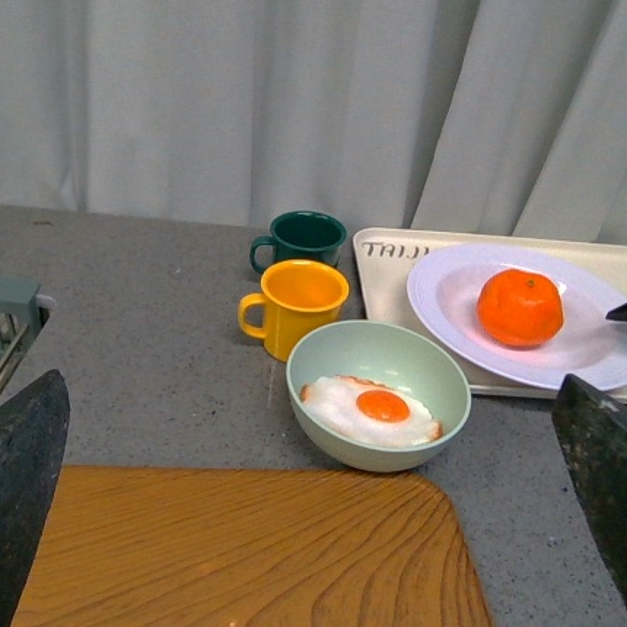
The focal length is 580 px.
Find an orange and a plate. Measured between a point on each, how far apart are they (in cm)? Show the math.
Orange: pixel (521, 314), depth: about 51.3 cm
Plate: pixel (608, 353), depth: about 51.8 cm
Offset across the image: about 8.9 cm
Depth offset = 51.8 - 51.3 = 0.5 cm
Total distance = sqrt(offset across the image^2 + depth offset^2) = sqrt(8.9^2 + 0.5^2) = 8.9 cm
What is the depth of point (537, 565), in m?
0.359
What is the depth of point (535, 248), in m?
0.685
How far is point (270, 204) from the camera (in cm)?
69.1
